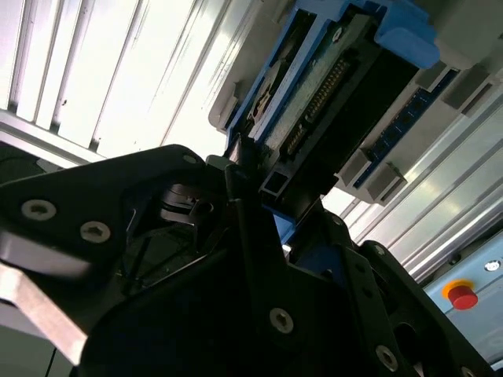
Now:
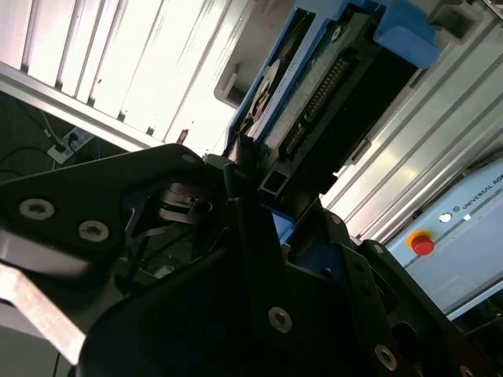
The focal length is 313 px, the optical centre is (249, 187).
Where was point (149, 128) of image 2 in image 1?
hidden
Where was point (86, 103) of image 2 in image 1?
[48, 129]
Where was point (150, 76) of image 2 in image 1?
[128, 96]
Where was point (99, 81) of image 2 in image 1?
[64, 102]
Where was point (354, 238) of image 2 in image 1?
hidden
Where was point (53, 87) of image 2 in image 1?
[6, 110]
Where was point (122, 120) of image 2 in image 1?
[94, 150]
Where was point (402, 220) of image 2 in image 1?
[436, 262]
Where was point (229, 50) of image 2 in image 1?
[229, 64]
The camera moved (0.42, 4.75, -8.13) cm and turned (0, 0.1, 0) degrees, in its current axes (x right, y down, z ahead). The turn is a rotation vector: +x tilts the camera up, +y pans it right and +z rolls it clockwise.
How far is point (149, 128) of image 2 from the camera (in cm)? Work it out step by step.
Same point in image 1: hidden, so can't triangulate
Estimated depth ≈ 41.4 cm
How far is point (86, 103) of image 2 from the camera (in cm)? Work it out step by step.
Same point in image 1: (48, 129)
Lens distortion: small
Without the rotation = (48, 129) rotated by (0, -0.1, 0) degrees = (47, 129)
Disparity in x = 47 - 86 = -39 px
Pixels from centre = 47 - 249 = -202 px
Depth = (focal length · move right - pixels from centre · move ahead) / disparity = (313 · 0.42 - (-202) · (-8.13)) / (-39) = (131.46 - 1642.26) / (-39) = -1510.8 / (-39) = 38.7 cm
